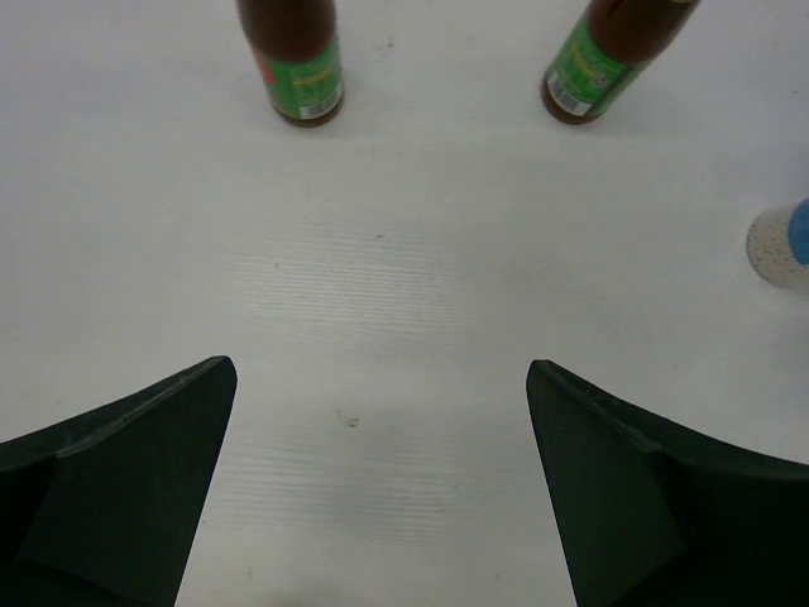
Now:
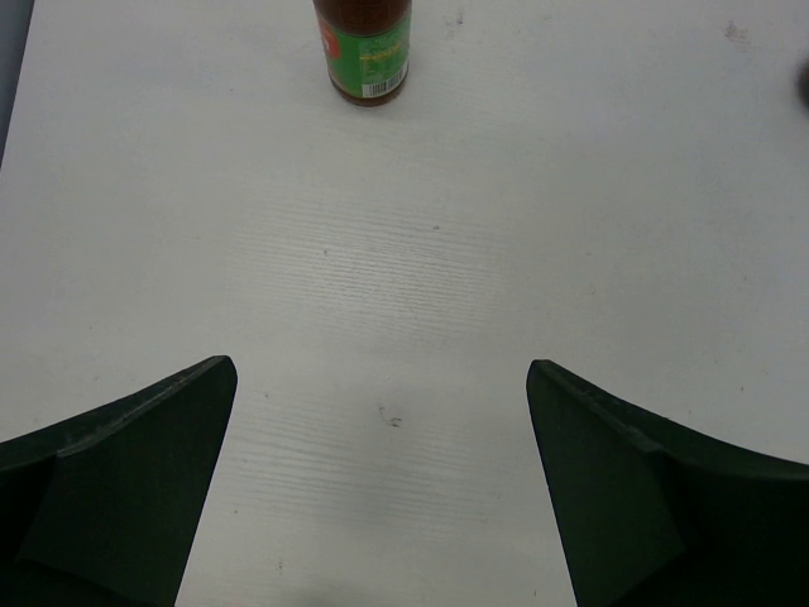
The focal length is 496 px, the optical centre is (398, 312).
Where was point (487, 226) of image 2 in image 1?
[428, 232]
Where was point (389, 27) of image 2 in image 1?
[317, 53]
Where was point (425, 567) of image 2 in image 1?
[392, 560]
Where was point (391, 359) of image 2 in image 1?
[345, 363]
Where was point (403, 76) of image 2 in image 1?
[339, 97]
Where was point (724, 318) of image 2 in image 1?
[653, 302]
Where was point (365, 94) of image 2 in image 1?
[304, 115]
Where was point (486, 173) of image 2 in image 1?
[423, 183]
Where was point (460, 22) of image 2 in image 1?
[390, 44]
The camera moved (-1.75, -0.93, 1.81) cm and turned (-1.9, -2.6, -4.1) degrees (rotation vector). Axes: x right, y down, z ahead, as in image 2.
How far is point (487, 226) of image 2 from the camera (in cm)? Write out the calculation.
Match in image 1: (428, 232)
Lens distortion: small
Corrected for the turn = (428, 232) rotated by (1.9, 2.6, 4.1) degrees = (457, 218)
Parallax in x = 457 − 487 = -30 px
Pixels from centre = 457 − 398 = 59 px
Depth = (focal length × move right − pixels from centre × move ahead) / parallax = (496 × (-1.75) − 59 × 1.81) / (-30) = (-868 − 106.79) / (-30) = -974.79 / (-30) = 32.5 cm
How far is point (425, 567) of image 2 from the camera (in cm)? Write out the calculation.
Match in image 1: (392, 560)
Lens distortion: small
Corrected for the turn = (392, 560) rotated by (1.9, 2.6, 4.1) degrees = (398, 539)
Parallax in y = 539 − 567 = -28 px
Pixels from centre = 539 − 312 = 227 px
Depth = (focal length × move down − pixels from centre × move ahead) / parallax = (496 × (-0.93) − 227 × 1.81) / (-28) = (-461.28 − 410.87) / (-28) = -872.15 / (-28) = 31.1 cm
